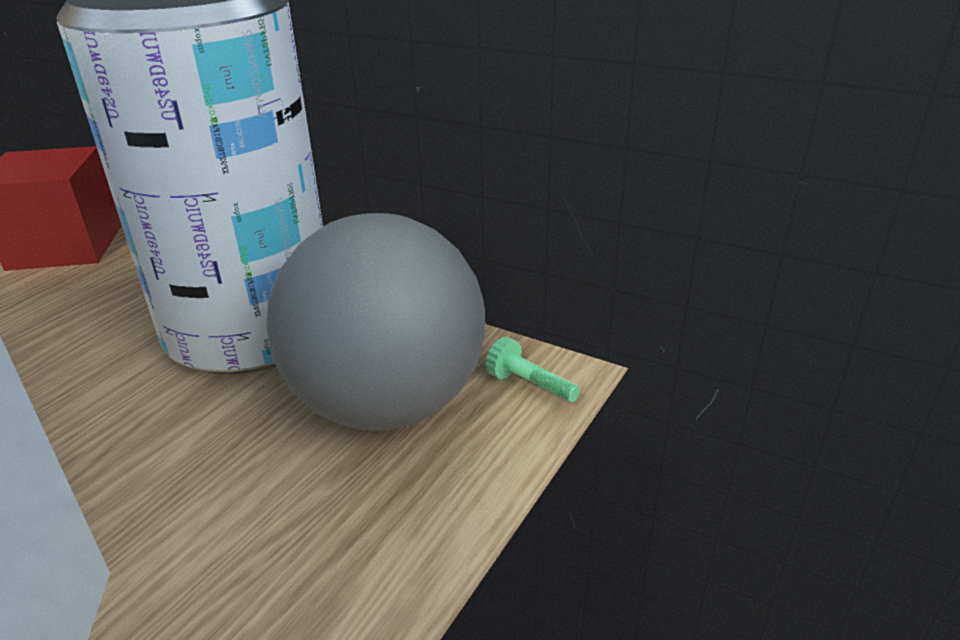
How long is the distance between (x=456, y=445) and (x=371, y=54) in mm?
272

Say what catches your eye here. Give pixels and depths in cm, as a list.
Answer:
- can [200,160]: 21.5 cm
- cube [55,209]: 31.8 cm

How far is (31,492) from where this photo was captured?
6.14 inches

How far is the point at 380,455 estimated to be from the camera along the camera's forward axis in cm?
22.5

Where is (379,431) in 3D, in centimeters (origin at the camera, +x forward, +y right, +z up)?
(23.5, -3.2, -3.6)

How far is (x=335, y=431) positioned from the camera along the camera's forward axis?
235mm

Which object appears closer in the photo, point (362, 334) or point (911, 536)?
point (362, 334)

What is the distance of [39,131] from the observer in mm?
604

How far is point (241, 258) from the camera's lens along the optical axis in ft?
0.770

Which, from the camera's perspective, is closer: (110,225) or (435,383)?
(435,383)

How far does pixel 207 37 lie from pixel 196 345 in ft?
0.337

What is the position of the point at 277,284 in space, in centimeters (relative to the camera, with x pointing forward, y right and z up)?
(21.0, -5.8, 1.0)

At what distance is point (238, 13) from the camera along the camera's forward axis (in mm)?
204

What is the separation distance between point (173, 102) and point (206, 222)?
37mm

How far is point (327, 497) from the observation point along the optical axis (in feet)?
0.694

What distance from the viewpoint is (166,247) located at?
0.230m

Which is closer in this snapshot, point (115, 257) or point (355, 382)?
point (355, 382)

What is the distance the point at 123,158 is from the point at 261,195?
40 millimetres
